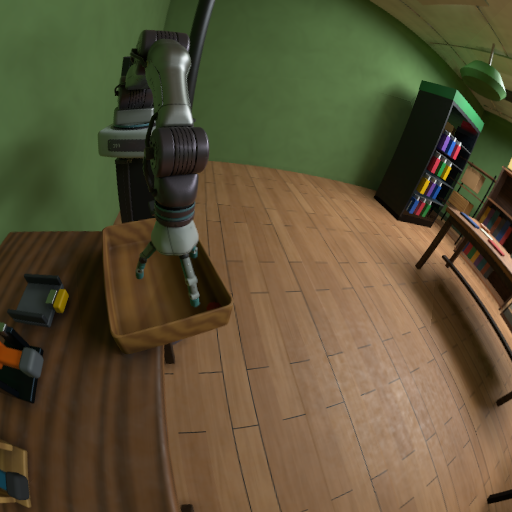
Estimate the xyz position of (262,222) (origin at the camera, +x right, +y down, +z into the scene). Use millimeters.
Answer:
(65, -333, 2252)

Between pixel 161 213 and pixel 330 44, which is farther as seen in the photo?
pixel 330 44

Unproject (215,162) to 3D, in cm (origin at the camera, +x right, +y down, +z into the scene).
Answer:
(-62.4, -144.0, 328.5)

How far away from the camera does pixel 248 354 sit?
3.954ft

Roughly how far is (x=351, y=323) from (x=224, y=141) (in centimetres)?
298.1

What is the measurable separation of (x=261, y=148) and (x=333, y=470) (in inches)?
149.76

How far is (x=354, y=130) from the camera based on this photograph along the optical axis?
331.8 cm

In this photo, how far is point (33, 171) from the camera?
564 millimetres

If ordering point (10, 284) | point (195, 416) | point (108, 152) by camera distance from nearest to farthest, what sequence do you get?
1. point (10, 284)
2. point (108, 152)
3. point (195, 416)

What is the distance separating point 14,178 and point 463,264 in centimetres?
528.1

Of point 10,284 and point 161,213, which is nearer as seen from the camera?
point 161,213

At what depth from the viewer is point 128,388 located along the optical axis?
0.953 feet

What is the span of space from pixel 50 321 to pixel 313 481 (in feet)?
4.09

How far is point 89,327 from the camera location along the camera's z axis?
0.34 m

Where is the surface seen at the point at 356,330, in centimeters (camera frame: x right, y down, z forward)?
(72.6, 53.8, 148.2)

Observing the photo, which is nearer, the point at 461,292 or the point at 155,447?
the point at 155,447

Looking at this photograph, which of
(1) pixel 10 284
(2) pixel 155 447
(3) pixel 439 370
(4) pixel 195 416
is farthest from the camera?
(3) pixel 439 370

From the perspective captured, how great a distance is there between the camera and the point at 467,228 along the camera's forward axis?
1.62 meters

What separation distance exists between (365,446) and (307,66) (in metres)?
4.16

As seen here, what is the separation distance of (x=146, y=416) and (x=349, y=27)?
4.40m

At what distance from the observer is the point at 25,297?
31.3 centimetres

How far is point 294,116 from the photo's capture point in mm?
3034

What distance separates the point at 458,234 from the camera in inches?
166.47
